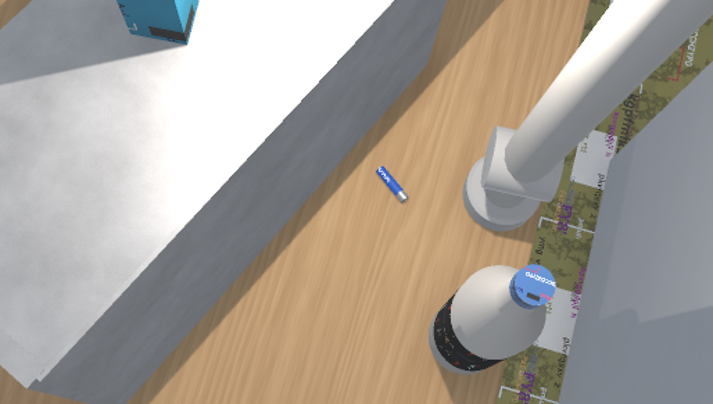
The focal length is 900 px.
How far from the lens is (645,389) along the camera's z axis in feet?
4.348

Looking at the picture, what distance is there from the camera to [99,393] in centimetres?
77.7

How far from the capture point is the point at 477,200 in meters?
0.939

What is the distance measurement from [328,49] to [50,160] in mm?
221

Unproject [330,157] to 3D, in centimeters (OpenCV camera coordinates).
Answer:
(-2.6, -4.5, 91.8)

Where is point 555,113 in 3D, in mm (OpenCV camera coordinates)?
(149, -66, 669)

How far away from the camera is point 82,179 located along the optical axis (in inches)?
25.73

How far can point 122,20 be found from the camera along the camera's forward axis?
0.689 m

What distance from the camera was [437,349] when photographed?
2.923ft

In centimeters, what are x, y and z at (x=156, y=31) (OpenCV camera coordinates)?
(-14.9, -12.7, 67.2)

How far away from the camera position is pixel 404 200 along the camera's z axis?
37.98 inches

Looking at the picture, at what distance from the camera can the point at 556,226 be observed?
189.6 cm

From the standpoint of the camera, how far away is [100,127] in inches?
26.18
